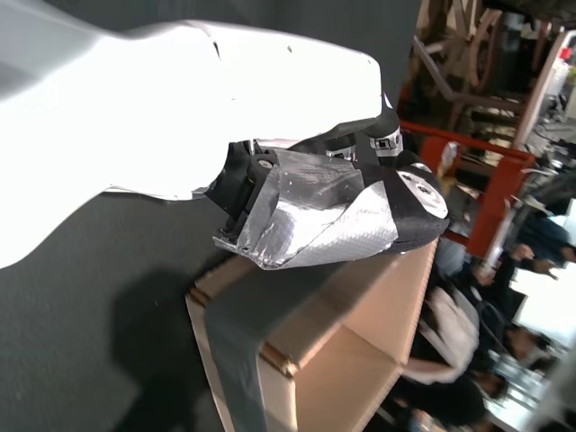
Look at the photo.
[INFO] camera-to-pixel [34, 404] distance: 20 cm.
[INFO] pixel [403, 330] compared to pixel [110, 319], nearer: Pixel [110, 319].
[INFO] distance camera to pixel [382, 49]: 37 cm.
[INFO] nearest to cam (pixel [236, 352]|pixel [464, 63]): Pixel [236, 352].
